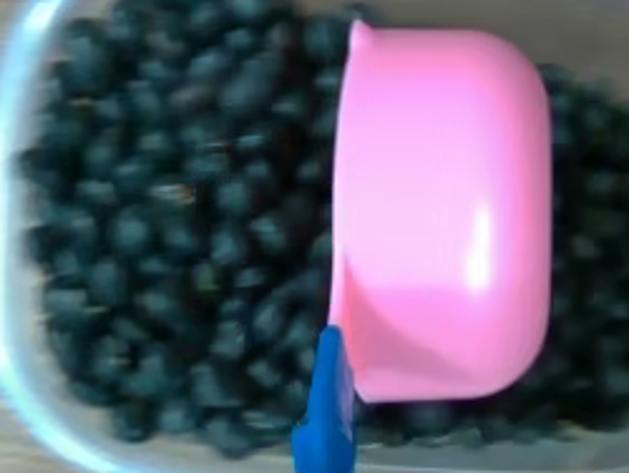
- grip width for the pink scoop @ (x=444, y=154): 35 millimetres.
